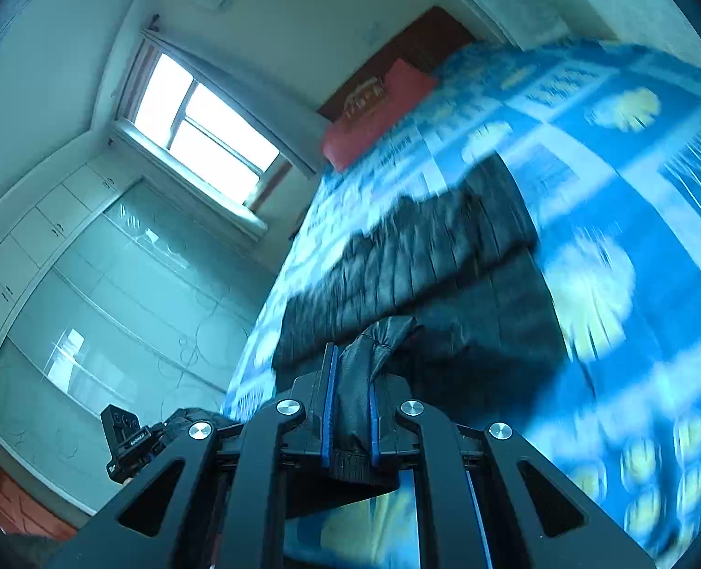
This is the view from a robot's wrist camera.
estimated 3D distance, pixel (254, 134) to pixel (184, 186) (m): 0.83
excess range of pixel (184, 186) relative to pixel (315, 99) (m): 0.51
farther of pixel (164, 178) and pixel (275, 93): pixel (164, 178)
